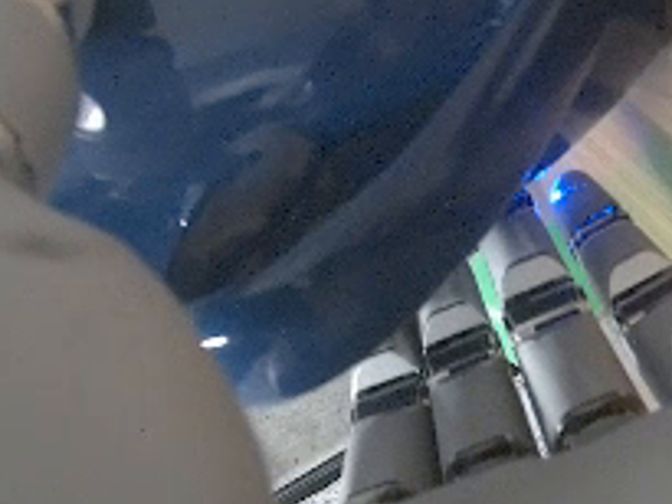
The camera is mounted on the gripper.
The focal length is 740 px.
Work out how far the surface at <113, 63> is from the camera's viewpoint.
0.103 m
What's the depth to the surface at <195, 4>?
0.102 m
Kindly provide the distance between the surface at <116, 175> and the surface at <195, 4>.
0.023 m
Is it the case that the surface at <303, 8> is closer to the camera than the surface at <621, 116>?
yep
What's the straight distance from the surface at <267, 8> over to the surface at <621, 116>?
0.137 m
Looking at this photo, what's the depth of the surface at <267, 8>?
0.101 m
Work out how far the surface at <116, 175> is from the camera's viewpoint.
0.104 m
